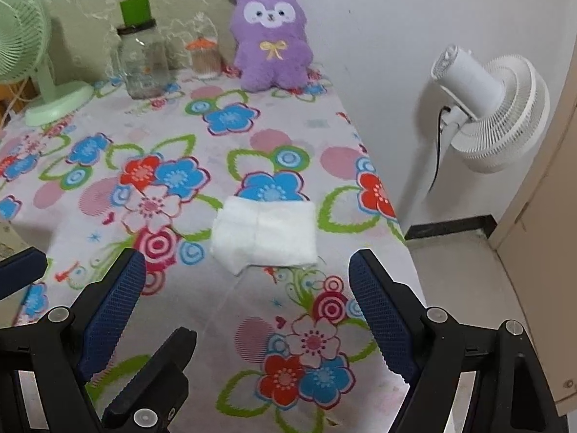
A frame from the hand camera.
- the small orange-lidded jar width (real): 5.9 centimetres
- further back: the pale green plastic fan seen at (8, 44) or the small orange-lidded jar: the small orange-lidded jar
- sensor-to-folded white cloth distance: 24.5 centimetres
